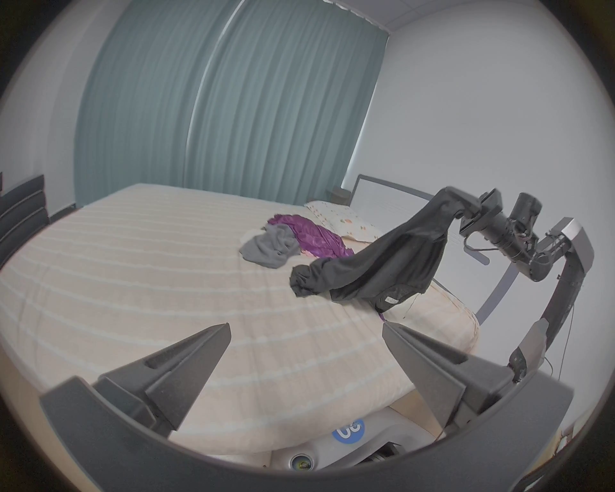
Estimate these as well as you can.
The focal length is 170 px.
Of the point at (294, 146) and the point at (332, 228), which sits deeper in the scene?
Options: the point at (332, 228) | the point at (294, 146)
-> the point at (294, 146)
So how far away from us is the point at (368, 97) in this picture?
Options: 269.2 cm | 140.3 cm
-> 140.3 cm
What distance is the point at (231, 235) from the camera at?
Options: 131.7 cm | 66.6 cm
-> 66.6 cm
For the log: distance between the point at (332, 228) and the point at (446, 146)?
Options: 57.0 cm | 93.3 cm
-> 93.3 cm
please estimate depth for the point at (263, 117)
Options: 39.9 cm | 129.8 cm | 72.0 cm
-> 129.8 cm
